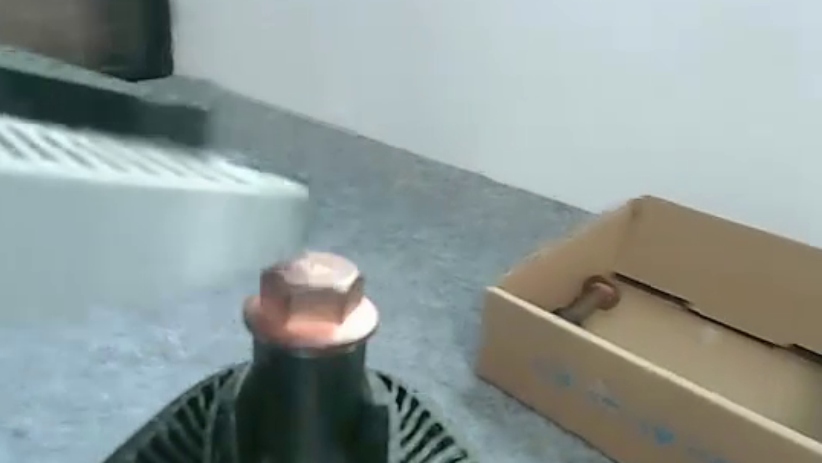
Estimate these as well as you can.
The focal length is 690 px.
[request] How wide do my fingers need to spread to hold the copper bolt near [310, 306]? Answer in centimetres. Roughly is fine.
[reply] 2 cm
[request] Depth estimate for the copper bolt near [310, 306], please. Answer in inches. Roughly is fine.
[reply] 4 in
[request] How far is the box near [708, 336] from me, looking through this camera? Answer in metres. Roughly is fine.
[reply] 0.37 m
